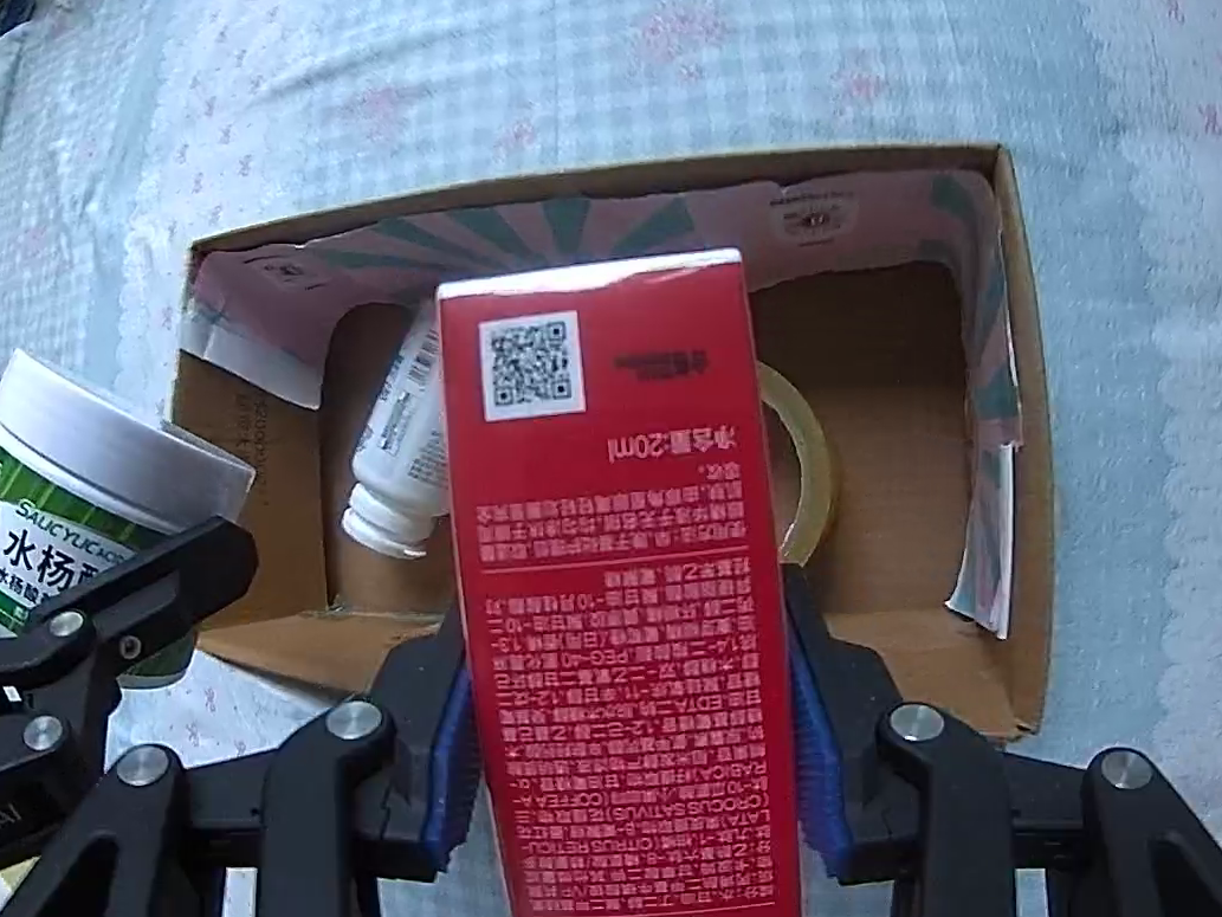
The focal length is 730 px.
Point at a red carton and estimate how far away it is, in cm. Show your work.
Pixel: (612, 511)
Endpoints: (467, 642), (782, 608)
Span in the image = sqrt((782 - 467)**2 + (642 - 608)**2) = 317 px
Physical span ~ 4.1 cm
Distance from the camera = focal length * physical span / span in the image = 730 * 4.1 / 317 = 9.4 cm
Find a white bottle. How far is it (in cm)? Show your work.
Pixel: (394, 507)
Endpoints: (386, 555), (432, 301)
Span in the image = sqrt((432 - 386)**2 + (555 - 301)**2) = 258 px
Physical span ~ 10.8 cm
Distance from the camera = focal length * physical span / span in the image = 730 * 10.8 / 258 = 30.6 cm
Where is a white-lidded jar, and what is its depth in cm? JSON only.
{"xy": [72, 485], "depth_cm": 11.3}
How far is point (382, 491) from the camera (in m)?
0.28
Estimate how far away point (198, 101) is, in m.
0.42
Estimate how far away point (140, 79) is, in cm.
45.6
